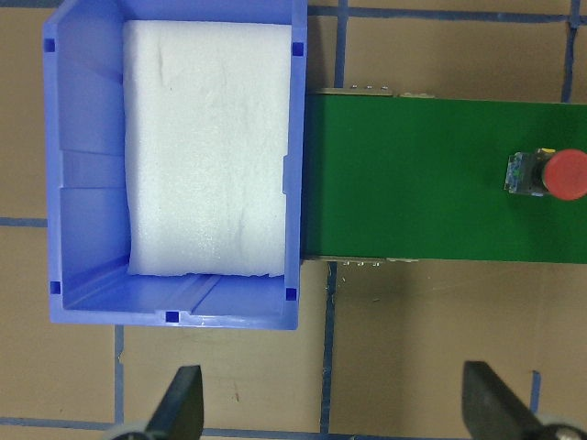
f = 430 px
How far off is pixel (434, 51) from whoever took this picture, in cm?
45.5 centimetres

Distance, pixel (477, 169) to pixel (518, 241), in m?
0.079 metres

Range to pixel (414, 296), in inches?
18.9 inches

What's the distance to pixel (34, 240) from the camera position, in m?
0.482 metres

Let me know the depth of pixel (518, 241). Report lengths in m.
0.401 metres

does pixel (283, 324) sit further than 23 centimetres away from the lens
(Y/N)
Y

